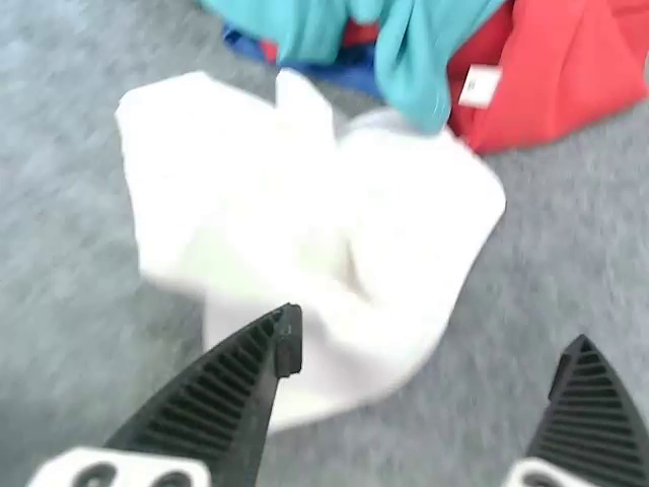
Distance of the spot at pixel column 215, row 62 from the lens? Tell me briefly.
I'd say 0.231m.
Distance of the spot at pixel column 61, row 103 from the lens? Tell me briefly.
I'd say 0.227m.
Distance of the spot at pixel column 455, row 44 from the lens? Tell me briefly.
I'd say 0.190m.
